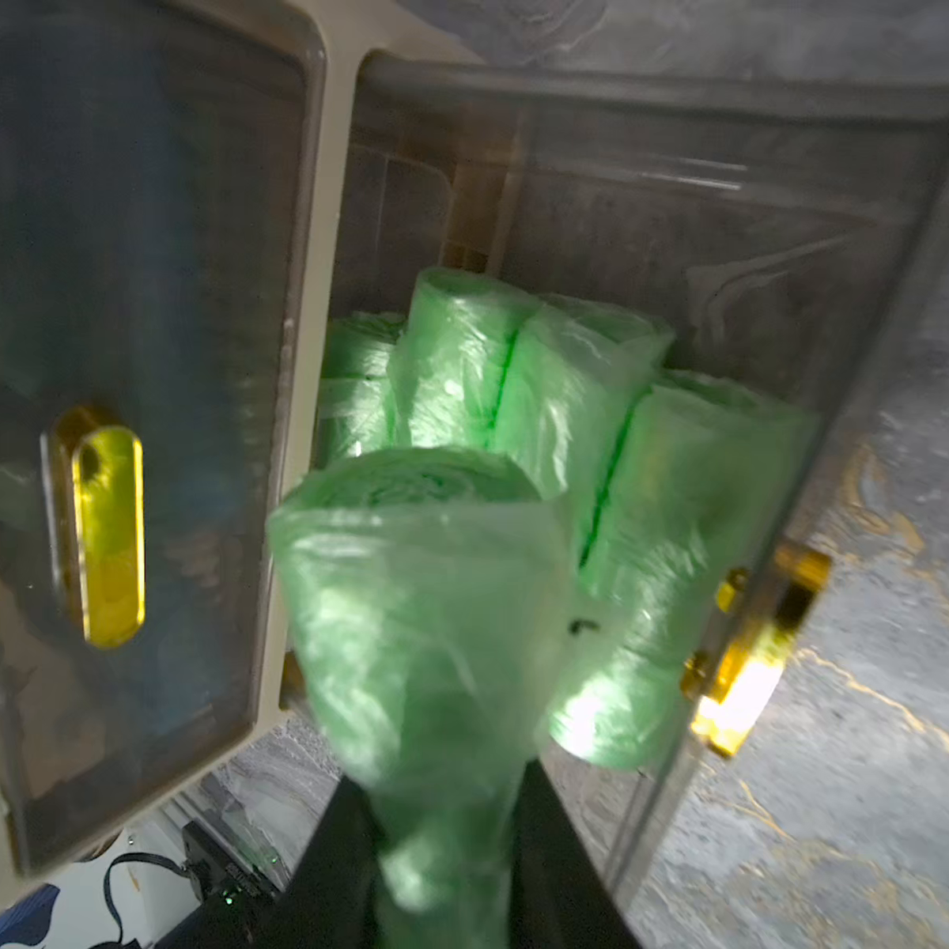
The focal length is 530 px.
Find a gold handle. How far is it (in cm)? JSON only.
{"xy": [95, 456], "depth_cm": 10.1}
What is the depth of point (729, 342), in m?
0.148
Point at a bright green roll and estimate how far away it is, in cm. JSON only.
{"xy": [469, 311], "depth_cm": 14.3}
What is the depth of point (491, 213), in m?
0.183
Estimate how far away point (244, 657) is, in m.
0.164
